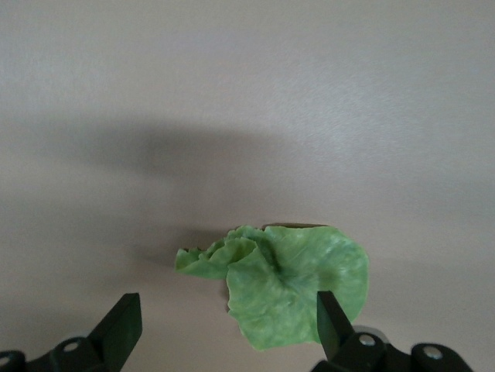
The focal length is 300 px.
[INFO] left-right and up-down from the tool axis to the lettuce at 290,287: 43 millimetres to the right; 24 millimetres down
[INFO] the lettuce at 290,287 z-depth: 228 millimetres
